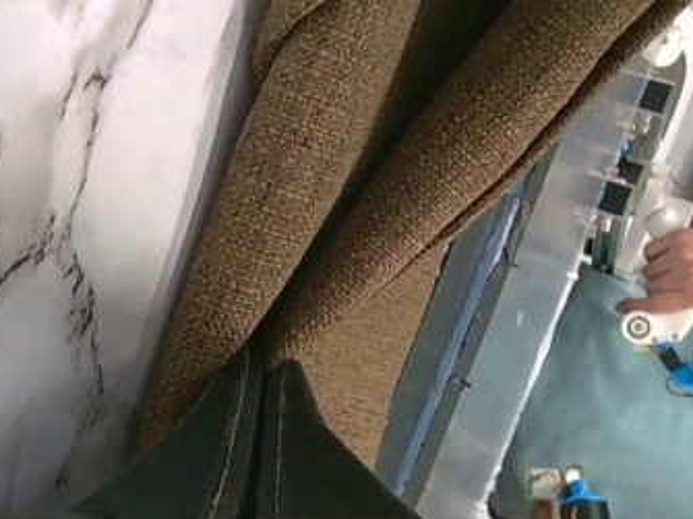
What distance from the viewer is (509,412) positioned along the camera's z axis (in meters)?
0.725

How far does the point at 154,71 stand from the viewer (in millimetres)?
102

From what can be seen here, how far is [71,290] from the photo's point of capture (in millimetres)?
101

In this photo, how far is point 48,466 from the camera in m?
0.109

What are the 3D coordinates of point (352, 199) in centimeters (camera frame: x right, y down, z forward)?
(0.1, -1.1, 14.3)

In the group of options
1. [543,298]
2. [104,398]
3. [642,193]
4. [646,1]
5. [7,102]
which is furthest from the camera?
[642,193]

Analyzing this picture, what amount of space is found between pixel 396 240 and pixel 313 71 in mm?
35

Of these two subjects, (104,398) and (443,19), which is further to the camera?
(443,19)

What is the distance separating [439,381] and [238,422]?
0.256 m

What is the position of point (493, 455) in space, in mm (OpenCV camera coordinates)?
(129, 174, 720)

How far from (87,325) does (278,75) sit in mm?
44

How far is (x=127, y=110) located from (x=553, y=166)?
37.2 centimetres

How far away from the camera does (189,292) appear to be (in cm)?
12.3

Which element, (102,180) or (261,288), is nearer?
(102,180)

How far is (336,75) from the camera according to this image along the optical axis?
0.383 feet

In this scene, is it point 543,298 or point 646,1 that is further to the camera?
point 543,298

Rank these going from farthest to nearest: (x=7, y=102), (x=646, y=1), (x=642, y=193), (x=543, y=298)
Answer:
(x=642, y=193) > (x=543, y=298) > (x=646, y=1) > (x=7, y=102)

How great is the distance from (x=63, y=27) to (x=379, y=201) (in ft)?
0.220

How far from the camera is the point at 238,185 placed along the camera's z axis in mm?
120

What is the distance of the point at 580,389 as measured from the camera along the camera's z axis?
0.997m

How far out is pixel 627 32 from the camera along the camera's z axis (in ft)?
0.482

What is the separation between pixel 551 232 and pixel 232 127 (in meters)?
0.441

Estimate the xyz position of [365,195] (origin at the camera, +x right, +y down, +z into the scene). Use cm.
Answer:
(0.3, -1.1, 14.2)
